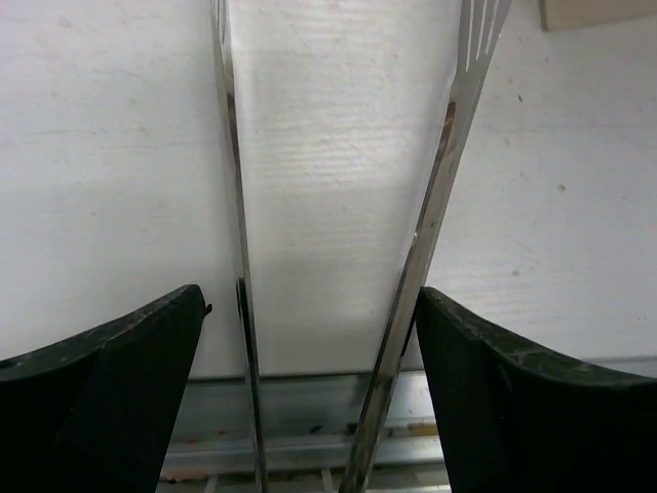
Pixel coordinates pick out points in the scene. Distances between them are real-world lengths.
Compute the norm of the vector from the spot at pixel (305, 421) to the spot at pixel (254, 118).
12.0 cm
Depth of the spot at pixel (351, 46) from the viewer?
15.0 cm
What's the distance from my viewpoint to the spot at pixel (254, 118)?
15.0 cm
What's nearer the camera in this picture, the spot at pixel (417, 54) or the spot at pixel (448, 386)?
the spot at pixel (448, 386)
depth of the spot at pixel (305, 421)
16.1 cm
